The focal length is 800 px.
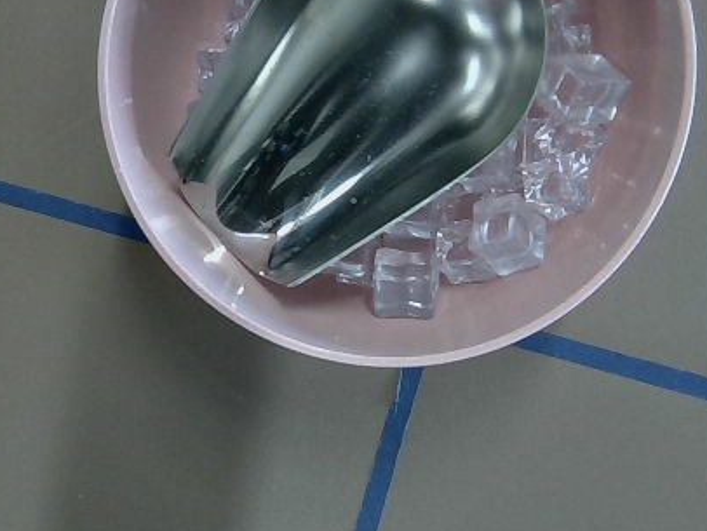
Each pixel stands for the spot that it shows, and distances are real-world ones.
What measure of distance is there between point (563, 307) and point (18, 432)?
25.7 cm

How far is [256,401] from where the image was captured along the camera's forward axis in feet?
1.224

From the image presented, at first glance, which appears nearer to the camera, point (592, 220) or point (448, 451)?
point (592, 220)

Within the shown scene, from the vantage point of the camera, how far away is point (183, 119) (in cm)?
32.0

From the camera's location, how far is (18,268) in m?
0.370

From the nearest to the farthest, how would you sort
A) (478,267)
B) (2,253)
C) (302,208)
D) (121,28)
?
1. (121,28)
2. (302,208)
3. (478,267)
4. (2,253)

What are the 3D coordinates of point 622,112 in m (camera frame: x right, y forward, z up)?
(0.101, 0.314, 0.058)

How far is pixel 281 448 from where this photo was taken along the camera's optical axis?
1.227 ft

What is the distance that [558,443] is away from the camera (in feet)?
1.229

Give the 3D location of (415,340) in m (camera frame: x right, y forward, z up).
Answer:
(0.022, 0.294, -0.027)

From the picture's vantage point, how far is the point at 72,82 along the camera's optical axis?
0.367 metres

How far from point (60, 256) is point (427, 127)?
18.9 centimetres

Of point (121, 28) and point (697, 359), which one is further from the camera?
point (697, 359)

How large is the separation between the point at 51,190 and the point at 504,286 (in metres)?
0.211

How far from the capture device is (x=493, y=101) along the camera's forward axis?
0.279 metres

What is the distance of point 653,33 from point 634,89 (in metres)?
0.021

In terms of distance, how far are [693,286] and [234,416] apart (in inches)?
8.50

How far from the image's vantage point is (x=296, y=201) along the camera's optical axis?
302 millimetres

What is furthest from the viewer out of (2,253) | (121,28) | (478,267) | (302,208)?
(2,253)

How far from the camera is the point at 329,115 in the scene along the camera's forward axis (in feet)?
0.957

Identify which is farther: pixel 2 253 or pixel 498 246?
pixel 2 253

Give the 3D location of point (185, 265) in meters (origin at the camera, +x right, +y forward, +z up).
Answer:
(-0.059, 0.278, 0.000)

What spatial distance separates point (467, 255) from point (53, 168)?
0.195 m
